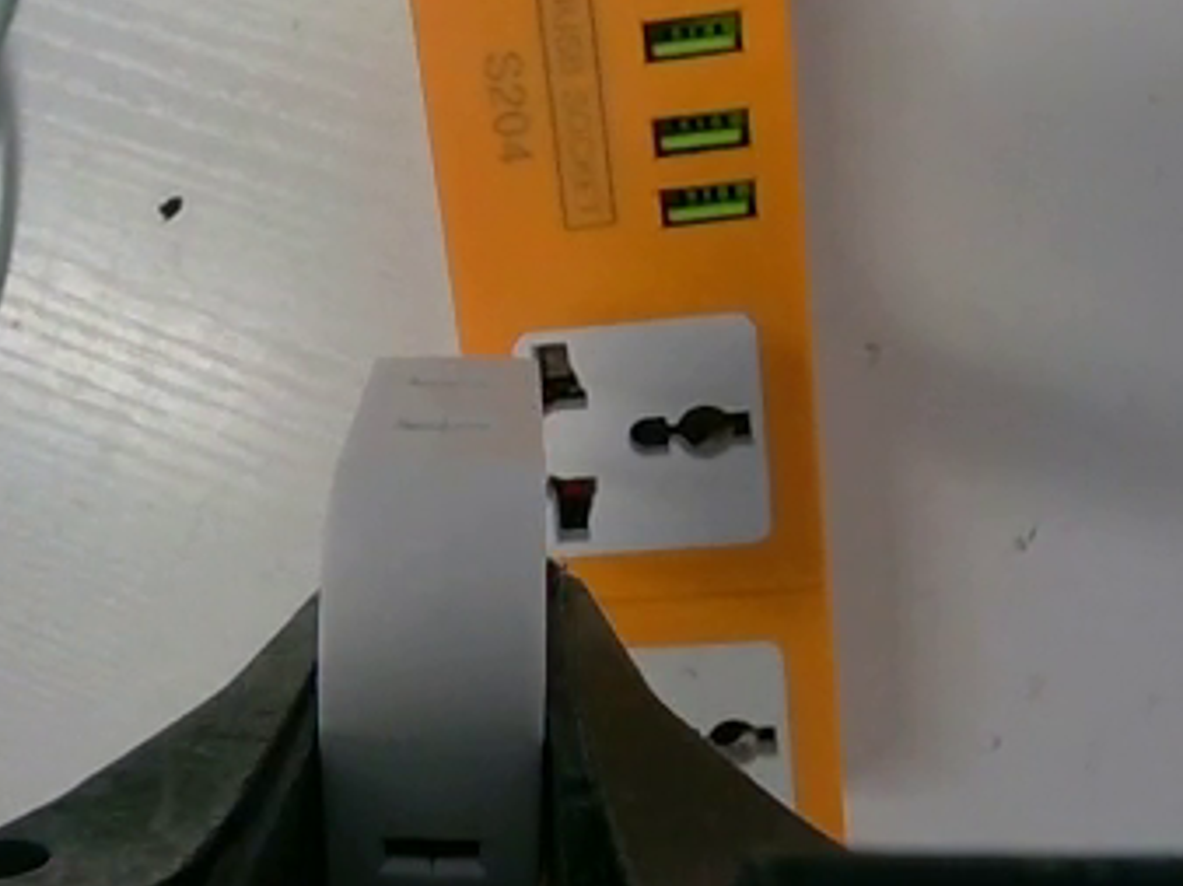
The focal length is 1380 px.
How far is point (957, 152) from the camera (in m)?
0.20
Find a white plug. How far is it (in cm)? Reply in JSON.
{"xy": [425, 492], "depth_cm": 10.8}
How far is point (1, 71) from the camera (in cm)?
21.9
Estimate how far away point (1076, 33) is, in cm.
19.7
